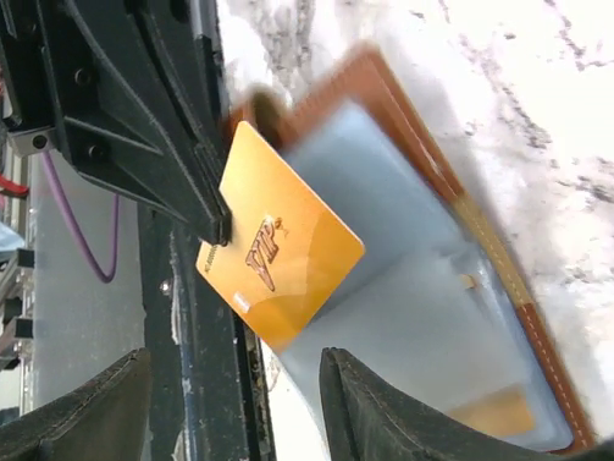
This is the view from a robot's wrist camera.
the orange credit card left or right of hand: right
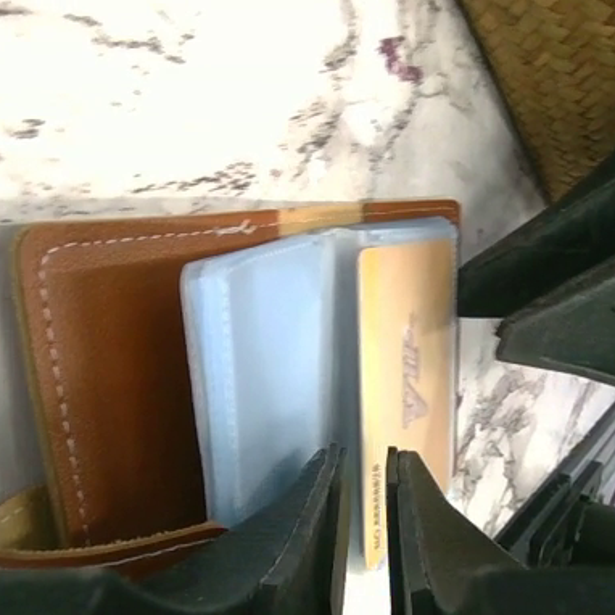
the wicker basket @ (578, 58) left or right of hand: right
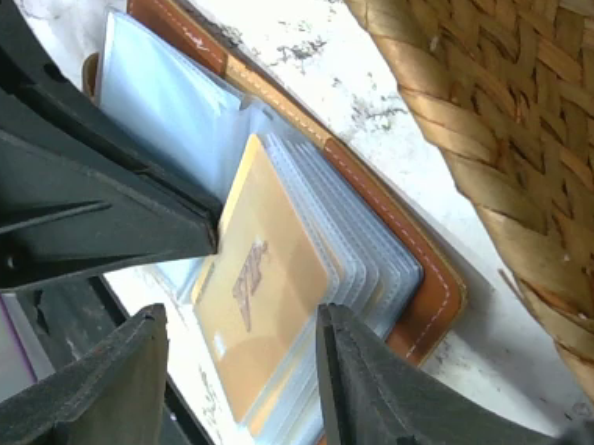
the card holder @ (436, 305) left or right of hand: right
